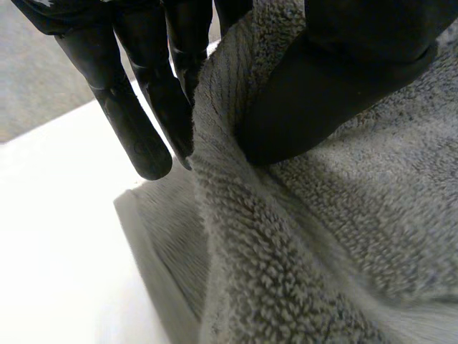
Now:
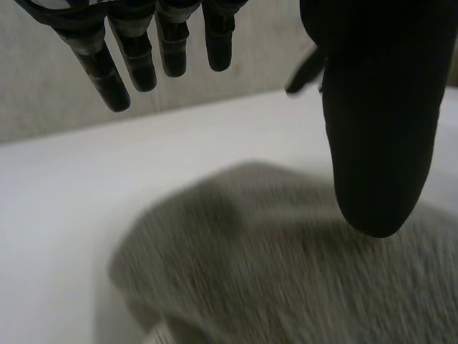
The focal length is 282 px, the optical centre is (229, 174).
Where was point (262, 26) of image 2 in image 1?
out of view
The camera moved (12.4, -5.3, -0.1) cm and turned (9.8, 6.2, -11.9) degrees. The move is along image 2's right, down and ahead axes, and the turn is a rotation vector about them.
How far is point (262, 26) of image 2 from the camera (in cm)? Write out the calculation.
Match in image 1: out of view, so can't triangulate
Depth ≈ 68.5 cm
